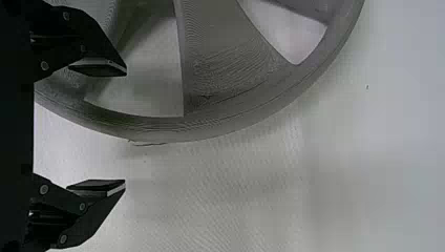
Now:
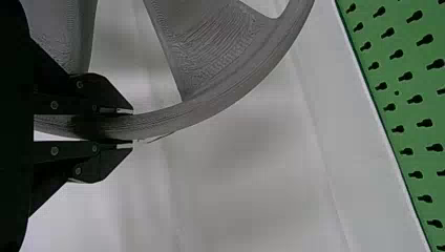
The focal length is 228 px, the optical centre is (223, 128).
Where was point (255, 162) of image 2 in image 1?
out of view
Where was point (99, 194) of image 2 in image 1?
[202, 222]
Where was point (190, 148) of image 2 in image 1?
[349, 165]
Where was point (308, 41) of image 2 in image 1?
out of view
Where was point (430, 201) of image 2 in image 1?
out of view
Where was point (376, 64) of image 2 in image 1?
out of view
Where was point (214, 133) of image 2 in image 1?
[395, 143]
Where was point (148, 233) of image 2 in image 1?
out of view
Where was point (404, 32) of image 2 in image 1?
out of view
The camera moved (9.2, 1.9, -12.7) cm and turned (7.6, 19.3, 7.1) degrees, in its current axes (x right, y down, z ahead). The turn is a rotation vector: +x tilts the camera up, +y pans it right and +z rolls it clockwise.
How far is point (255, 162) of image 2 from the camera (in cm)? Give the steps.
Same point in image 1: out of view, so can't triangulate
Depth ≈ 36.9 cm
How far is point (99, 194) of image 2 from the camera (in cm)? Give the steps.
Same point in image 1: (202, 222)
Lens distortion: small
Without the rotation = (202, 222) rotated by (-7.6, -19.3, -7.1) degrees = (131, 278)
Shift in y = 278 − 194 = 84 px
Pixels from centre = 278 − 128 = 150 px
Depth = (focal length × move down − pixels from centre × move ahead) / shift = (228 × 1.9 − 150 × (-12.7)) / 84 = (433.2 − (-1905)) / 84 = 2338.2 / 84 = 27.8 cm
